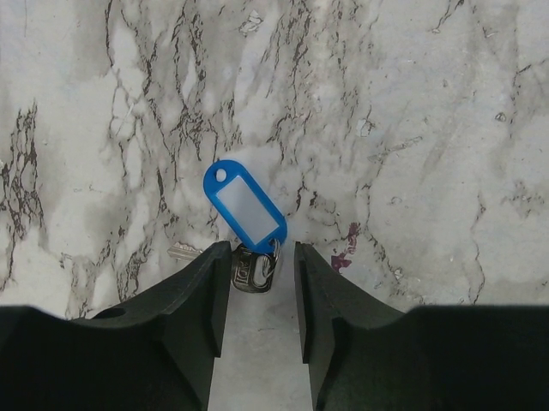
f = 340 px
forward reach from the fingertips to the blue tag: 3 centimetres
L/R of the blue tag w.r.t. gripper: left
